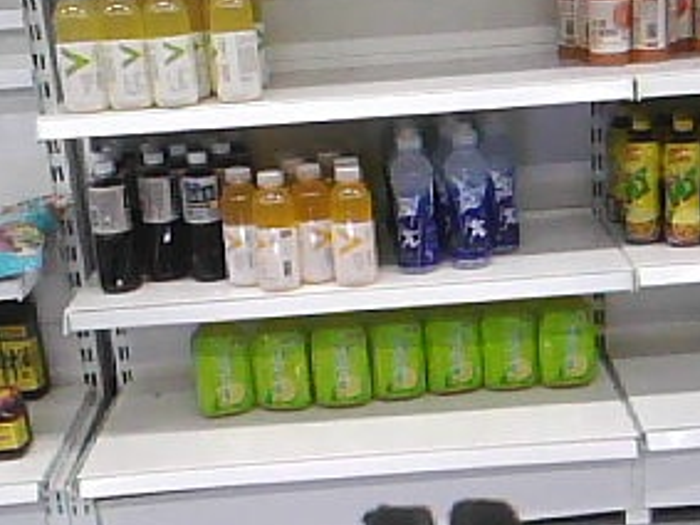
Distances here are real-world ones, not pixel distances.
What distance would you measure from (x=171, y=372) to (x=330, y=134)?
0.544 metres

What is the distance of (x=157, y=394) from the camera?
2.228 meters

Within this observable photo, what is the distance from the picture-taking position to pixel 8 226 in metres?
2.078

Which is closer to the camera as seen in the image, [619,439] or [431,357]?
[619,439]

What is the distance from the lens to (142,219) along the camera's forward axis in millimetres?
2009

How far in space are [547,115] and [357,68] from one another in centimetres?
34.9

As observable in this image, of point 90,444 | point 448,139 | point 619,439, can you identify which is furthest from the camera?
point 90,444

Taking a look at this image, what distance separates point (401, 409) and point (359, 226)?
0.355m

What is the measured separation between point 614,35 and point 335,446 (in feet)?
2.568

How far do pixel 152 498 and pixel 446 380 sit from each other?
1.720 feet

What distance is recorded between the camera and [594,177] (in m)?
2.189

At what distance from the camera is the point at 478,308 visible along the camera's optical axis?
81.26 inches

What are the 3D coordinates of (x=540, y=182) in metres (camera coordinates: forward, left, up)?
(2.191, -0.343, 0.145)

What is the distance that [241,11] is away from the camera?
1.835 m

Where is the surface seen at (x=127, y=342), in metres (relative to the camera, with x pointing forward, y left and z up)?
(2.237, 0.400, -0.146)

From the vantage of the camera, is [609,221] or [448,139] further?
[609,221]

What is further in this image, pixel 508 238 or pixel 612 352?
pixel 612 352

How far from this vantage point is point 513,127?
2161 millimetres

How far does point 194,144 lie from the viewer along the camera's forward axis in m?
2.032

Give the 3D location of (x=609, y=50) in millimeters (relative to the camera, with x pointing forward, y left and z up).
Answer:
(1875, -401, 327)

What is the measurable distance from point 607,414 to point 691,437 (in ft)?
0.613

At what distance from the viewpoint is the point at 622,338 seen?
87.22 inches

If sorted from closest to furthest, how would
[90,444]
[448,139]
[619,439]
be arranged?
1. [619,439]
2. [448,139]
3. [90,444]
